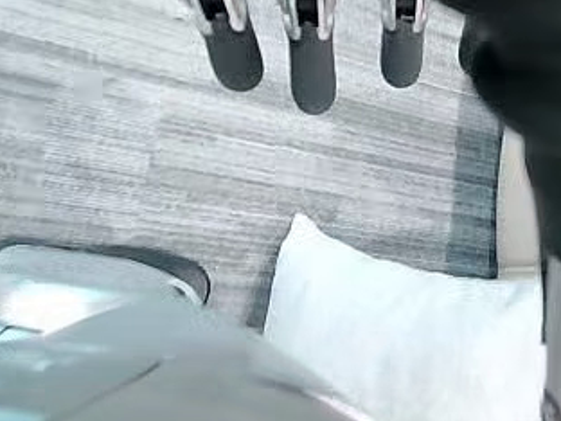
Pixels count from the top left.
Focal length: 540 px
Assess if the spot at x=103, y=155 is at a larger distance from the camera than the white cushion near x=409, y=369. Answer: yes
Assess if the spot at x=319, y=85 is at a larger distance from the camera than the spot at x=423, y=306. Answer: no
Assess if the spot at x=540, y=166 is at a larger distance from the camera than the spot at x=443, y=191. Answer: no
